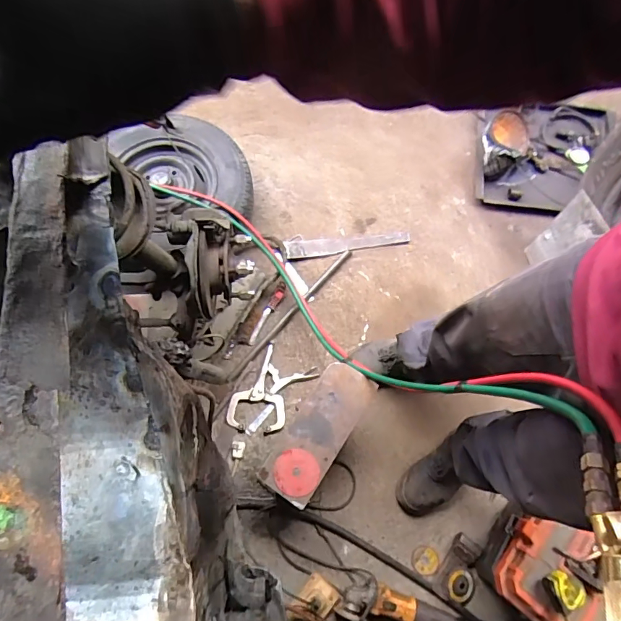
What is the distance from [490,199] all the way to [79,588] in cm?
165.7

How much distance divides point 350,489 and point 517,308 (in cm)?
75.5

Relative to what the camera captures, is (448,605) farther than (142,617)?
Yes

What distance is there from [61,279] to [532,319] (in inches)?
23.83

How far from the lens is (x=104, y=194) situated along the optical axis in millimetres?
310

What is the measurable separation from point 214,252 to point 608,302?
0.634m

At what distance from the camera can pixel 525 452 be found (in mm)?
744

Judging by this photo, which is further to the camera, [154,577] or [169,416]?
[169,416]

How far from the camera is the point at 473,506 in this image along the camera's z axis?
120.8 cm

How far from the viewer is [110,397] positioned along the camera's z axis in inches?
12.51

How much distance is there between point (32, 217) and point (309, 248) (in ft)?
4.000

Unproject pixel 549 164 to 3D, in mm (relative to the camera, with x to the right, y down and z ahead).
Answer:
(895, -550, 1708)

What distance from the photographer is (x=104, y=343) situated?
303mm

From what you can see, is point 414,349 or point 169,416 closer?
point 169,416

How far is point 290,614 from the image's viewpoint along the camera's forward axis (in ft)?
3.341

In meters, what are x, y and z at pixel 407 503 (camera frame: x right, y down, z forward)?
(0.252, 0.507, 1.149)

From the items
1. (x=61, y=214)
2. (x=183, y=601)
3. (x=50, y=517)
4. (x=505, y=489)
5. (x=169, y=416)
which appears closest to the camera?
(x=50, y=517)

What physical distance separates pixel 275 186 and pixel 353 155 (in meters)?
0.311

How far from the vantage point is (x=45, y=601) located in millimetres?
186

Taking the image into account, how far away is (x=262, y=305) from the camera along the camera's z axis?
1.343m

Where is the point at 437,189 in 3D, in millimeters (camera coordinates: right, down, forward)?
(461, -443, 1631)

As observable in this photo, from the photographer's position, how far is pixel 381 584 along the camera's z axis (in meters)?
1.097

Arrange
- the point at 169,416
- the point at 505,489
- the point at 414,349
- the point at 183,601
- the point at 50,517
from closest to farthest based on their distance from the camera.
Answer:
the point at 50,517
the point at 183,601
the point at 169,416
the point at 505,489
the point at 414,349
